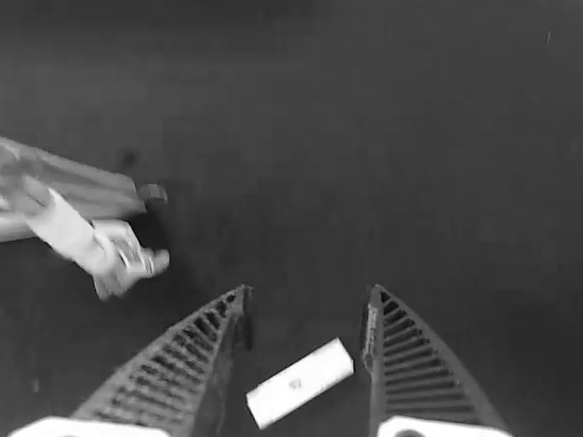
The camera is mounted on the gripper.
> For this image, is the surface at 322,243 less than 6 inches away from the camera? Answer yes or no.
No
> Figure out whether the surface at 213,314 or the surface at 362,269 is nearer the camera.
The surface at 213,314
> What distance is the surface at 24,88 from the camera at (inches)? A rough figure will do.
14 inches
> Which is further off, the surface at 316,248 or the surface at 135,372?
The surface at 316,248
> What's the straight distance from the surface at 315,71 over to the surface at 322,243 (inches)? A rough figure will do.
5 inches
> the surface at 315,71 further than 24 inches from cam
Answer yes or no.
No
